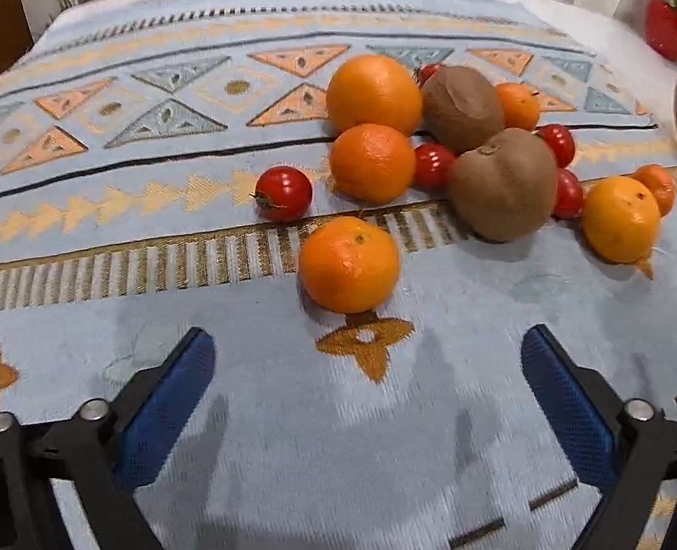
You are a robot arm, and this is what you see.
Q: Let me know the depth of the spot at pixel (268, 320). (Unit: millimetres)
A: The spot at pixel (268, 320) sits about 171 mm away.
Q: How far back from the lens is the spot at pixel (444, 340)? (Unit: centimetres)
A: About 17.3 cm from the camera.
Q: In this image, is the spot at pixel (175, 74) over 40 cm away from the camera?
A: no
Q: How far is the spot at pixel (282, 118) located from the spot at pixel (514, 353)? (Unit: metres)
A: I'd say 0.198 m.
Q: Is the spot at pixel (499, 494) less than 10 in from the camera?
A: yes
